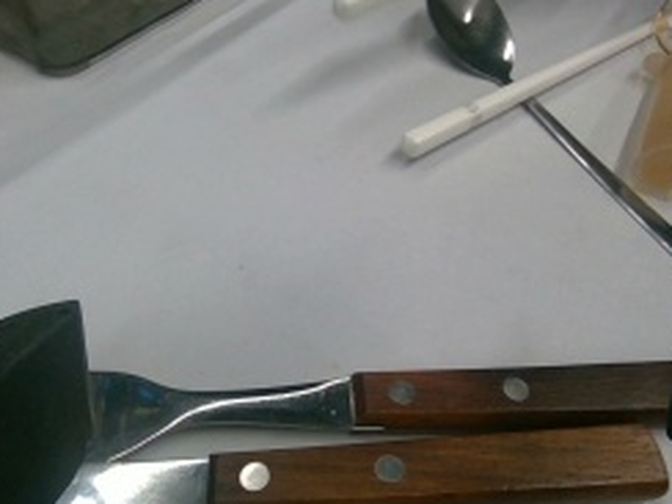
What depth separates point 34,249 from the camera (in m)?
0.163

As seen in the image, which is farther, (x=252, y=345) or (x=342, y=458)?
(x=252, y=345)

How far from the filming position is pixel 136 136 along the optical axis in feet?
0.649

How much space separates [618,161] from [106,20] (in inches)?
7.46

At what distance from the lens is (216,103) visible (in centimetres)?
21.3

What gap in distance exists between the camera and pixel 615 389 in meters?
0.138

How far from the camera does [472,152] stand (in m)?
0.209

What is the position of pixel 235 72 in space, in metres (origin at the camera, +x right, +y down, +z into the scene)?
(-0.038, -0.067, 0.226)

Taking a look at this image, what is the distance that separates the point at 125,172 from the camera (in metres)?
0.186

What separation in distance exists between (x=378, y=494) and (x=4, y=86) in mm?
187

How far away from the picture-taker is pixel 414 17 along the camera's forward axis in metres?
0.265

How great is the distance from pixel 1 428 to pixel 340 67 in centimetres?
19.7

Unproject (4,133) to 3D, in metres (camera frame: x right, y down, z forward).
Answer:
(-0.107, -0.038, 0.192)

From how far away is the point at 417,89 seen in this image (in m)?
0.230

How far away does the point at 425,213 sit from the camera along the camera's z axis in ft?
0.613

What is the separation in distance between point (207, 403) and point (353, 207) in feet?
0.256

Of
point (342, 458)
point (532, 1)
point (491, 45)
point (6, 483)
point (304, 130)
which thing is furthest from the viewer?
point (532, 1)

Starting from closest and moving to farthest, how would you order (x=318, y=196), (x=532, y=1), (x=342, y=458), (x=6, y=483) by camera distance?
1. (x=6, y=483)
2. (x=342, y=458)
3. (x=318, y=196)
4. (x=532, y=1)

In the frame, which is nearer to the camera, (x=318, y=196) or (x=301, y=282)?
(x=301, y=282)

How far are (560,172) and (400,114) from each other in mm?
59

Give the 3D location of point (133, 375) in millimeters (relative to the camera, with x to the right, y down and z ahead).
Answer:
(-47, 29, 136)

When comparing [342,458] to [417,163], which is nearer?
[342,458]

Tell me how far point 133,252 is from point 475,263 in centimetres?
9.7
